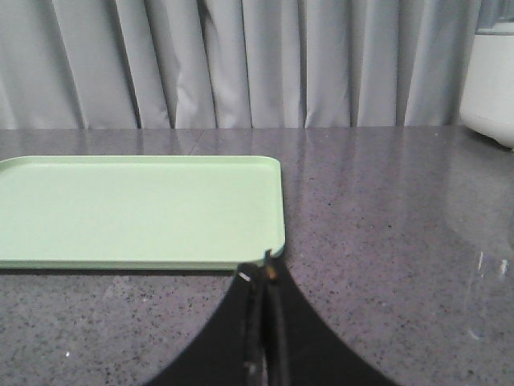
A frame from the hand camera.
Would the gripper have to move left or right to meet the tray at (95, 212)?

left

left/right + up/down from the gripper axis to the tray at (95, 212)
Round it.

17 centimetres left / 10 centimetres down

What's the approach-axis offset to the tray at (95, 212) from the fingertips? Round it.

27 centimetres

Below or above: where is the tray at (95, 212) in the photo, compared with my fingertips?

above

